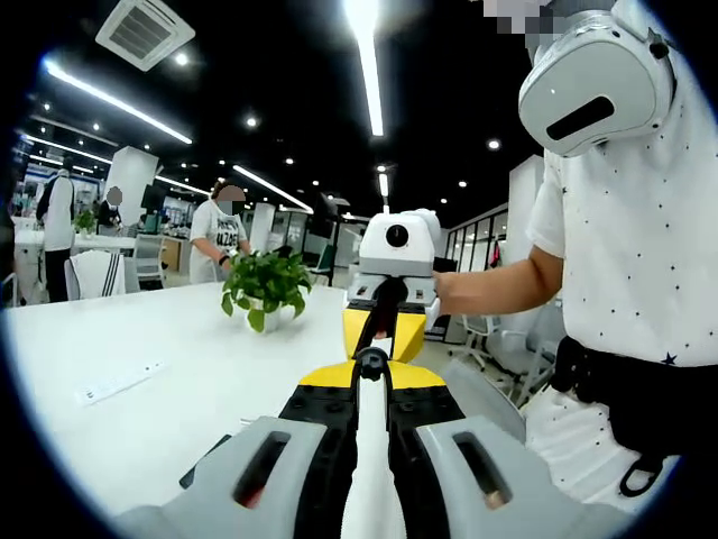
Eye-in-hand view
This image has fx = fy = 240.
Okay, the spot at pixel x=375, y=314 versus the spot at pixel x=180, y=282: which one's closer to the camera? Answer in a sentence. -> Between the spot at pixel x=375, y=314 and the spot at pixel x=180, y=282, the one more in the foreground is the spot at pixel x=375, y=314.
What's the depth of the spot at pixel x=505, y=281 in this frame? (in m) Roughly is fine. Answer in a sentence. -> The spot at pixel x=505, y=281 appears at a camera distance of 0.3 m.
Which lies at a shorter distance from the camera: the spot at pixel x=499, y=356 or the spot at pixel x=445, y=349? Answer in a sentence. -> Out of the spot at pixel x=499, y=356 and the spot at pixel x=445, y=349, closest to the camera is the spot at pixel x=499, y=356.
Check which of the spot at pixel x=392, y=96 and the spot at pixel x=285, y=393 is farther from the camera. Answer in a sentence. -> Comparing the spot at pixel x=392, y=96 with the spot at pixel x=285, y=393, the object at greater depth is the spot at pixel x=392, y=96.
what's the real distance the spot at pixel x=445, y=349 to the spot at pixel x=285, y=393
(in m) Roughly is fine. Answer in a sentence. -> Taking depth into account, the spot at pixel x=445, y=349 and the spot at pixel x=285, y=393 are 2.6 m apart.
